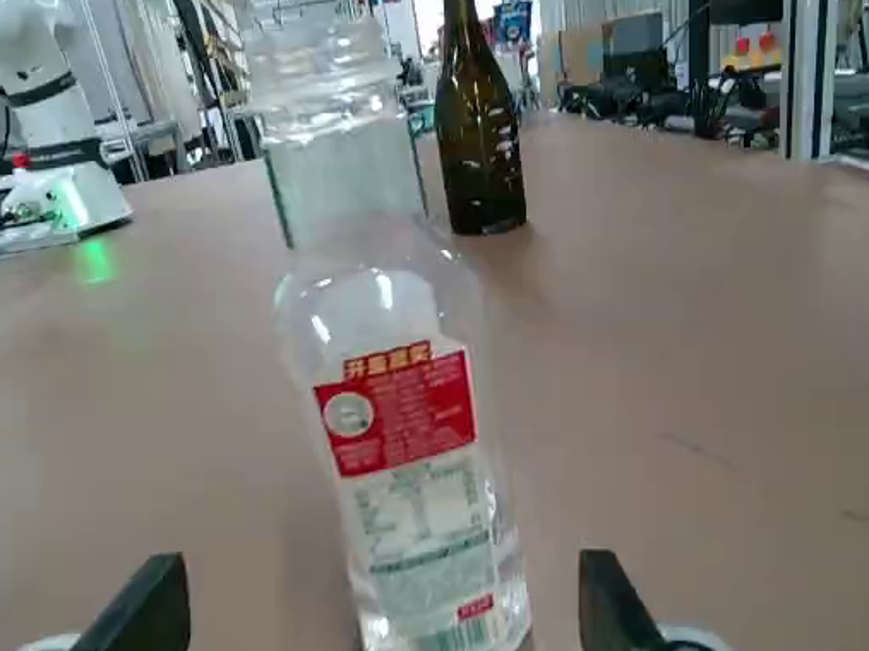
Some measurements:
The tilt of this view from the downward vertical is 68 deg.
